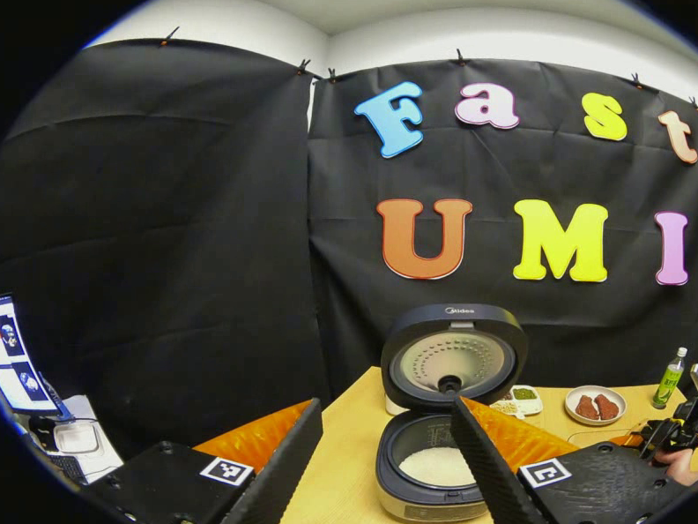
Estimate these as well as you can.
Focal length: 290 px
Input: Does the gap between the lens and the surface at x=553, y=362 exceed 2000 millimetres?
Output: no
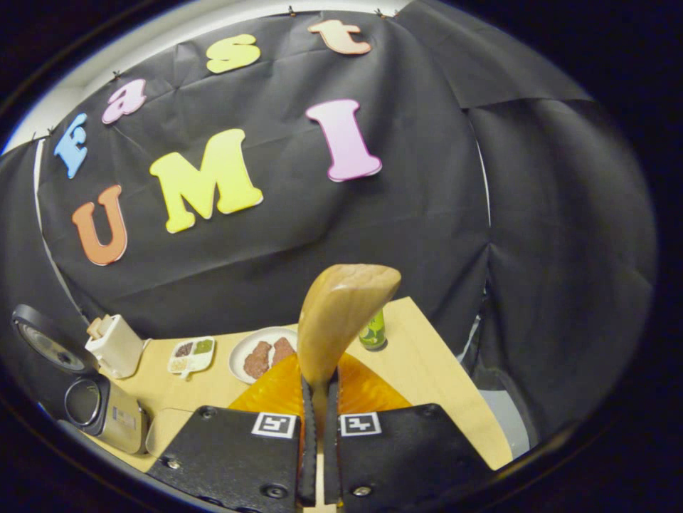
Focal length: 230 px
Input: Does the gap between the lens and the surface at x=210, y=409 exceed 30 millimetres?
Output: yes
